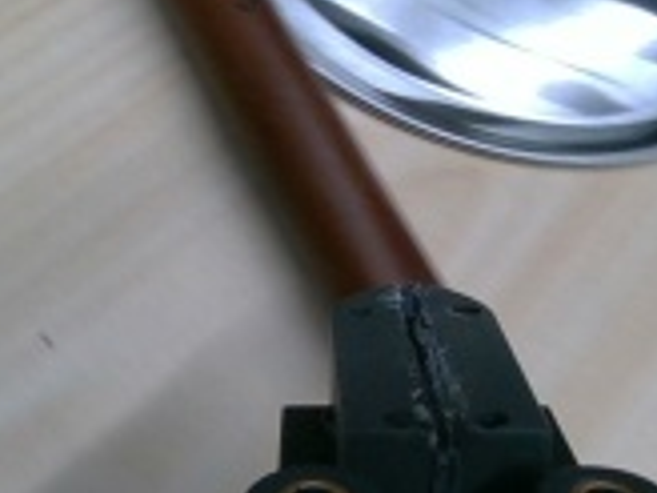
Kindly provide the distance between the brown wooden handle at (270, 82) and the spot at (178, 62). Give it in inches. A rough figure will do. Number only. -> 1
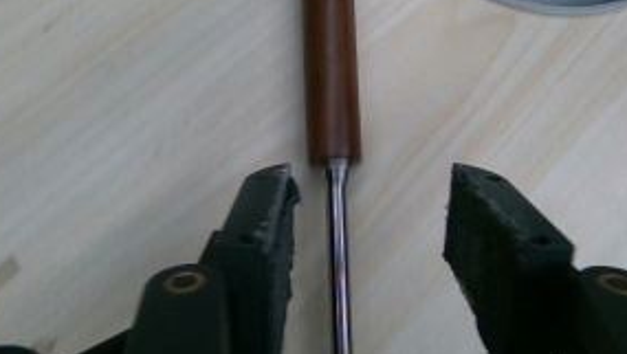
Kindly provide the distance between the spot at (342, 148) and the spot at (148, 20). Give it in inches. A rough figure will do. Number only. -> 3
